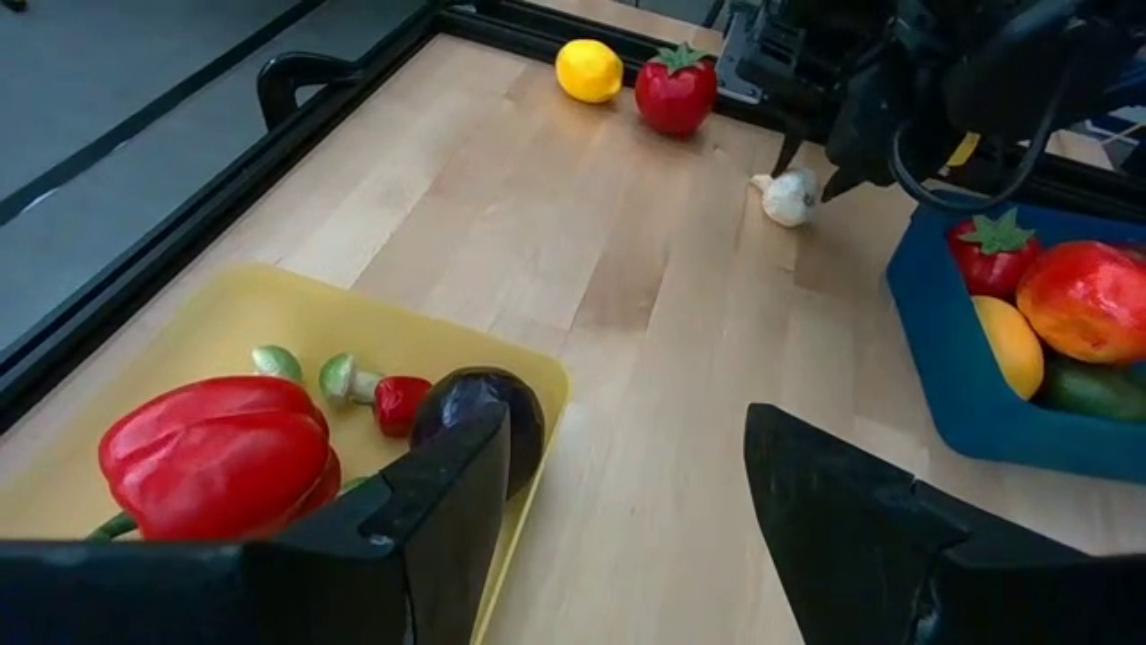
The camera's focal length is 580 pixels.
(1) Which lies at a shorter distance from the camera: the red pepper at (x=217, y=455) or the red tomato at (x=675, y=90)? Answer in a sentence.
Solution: It's the red pepper.
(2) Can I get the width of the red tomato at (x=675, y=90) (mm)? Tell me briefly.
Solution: Best guess: 67 mm.
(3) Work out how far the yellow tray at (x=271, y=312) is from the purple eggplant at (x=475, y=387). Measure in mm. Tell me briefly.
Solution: roughly 160 mm
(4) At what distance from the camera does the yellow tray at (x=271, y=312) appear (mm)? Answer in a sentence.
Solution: The camera is 345 mm from the yellow tray at (x=271, y=312).
